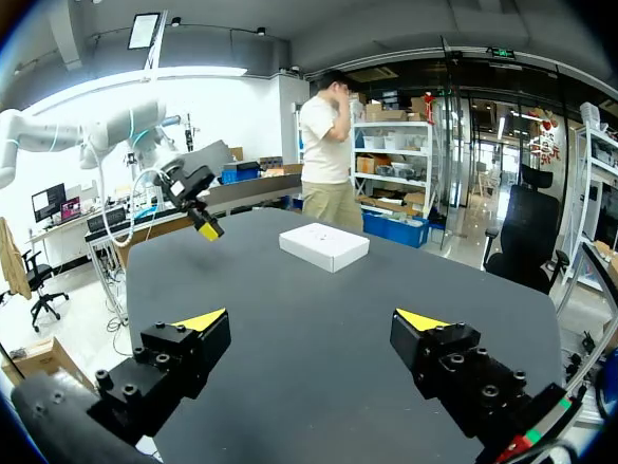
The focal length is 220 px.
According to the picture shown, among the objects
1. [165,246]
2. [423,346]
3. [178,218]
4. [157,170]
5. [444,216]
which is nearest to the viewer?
[423,346]

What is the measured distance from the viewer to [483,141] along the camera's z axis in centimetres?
383.1

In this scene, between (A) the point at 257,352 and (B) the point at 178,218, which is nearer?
(A) the point at 257,352

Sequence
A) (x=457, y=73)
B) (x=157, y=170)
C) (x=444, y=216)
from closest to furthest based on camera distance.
(x=157, y=170)
(x=444, y=216)
(x=457, y=73)

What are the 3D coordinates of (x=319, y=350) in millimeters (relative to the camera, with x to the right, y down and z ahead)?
(14, 166, 282)

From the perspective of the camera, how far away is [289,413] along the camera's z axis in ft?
0.612

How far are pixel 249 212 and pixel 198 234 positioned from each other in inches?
11.61

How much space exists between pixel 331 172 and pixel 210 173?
102.2 cm

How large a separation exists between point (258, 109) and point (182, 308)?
13.408ft

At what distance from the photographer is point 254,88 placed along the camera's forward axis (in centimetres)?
340.3

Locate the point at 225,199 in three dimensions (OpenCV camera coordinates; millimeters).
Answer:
(-793, -313, 1999)

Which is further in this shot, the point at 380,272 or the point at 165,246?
the point at 165,246

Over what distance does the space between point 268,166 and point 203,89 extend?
1813mm

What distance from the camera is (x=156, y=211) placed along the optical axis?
4.091 ft

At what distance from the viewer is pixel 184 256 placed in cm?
57.8

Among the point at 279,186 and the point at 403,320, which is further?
the point at 279,186

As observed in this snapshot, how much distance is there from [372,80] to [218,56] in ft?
10.166

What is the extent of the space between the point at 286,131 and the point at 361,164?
1.641 m

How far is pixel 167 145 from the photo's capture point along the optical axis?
42.8cm

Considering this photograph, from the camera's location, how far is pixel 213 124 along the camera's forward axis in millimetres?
3129

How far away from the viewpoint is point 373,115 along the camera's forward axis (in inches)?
101.97

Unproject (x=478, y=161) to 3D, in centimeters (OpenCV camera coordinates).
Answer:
(414.1, -177.9, 411.0)

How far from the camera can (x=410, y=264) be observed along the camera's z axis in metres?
0.497
